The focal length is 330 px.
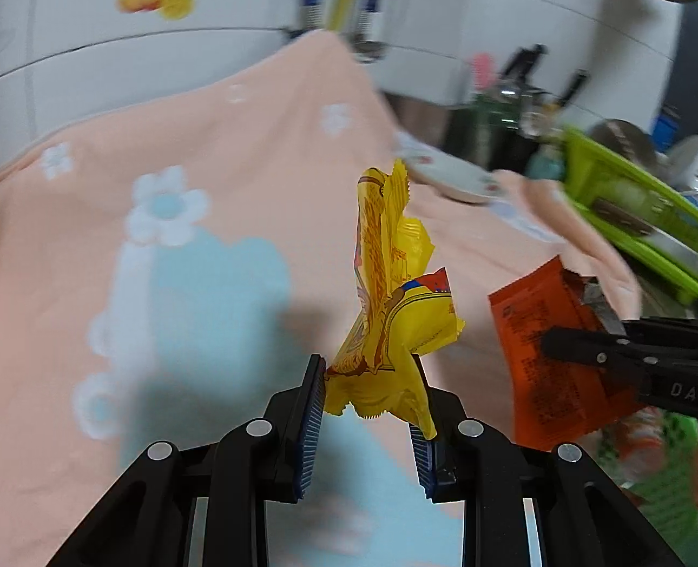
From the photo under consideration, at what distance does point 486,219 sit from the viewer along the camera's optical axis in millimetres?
462

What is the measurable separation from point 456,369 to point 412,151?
0.45 meters

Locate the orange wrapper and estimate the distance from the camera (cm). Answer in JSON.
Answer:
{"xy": [540, 342], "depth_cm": 16.0}

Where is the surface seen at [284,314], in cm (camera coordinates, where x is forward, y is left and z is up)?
(27.4, 5.3, -2.5)

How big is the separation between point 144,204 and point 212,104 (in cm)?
14.4

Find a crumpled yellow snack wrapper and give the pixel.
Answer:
[389, 299]

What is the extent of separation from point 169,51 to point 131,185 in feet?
0.53

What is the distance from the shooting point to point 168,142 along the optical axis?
306 millimetres

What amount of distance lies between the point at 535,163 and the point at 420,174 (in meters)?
0.28

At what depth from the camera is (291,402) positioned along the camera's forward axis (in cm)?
9.2

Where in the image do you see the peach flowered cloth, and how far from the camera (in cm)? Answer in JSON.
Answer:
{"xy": [92, 256], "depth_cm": 26.2}

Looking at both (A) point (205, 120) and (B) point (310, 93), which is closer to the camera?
(A) point (205, 120)

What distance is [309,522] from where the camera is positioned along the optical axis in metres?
0.15

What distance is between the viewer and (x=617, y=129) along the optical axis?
0.43 meters

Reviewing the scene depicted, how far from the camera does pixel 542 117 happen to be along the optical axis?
0.53 metres

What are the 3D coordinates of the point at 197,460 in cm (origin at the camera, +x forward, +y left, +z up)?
(7.2, 4.0, -4.6)

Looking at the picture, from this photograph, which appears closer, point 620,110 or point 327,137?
point 327,137

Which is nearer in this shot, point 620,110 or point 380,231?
point 380,231

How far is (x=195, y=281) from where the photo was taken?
287 millimetres

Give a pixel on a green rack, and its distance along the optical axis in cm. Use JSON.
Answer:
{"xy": [636, 209], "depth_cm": 39.5}

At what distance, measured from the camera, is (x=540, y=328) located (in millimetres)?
166
